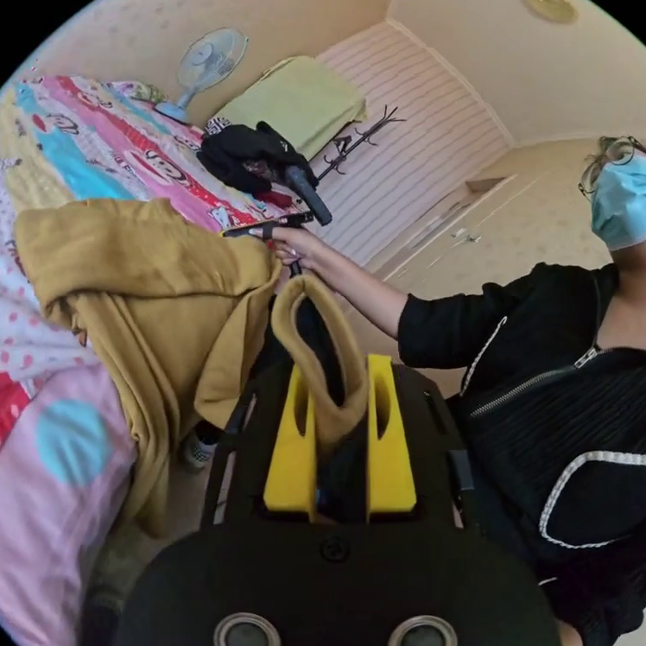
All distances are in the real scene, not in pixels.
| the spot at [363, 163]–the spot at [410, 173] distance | 0.59 meters |
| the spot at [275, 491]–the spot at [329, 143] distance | 3.06 meters |
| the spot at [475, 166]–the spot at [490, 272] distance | 2.53 meters |
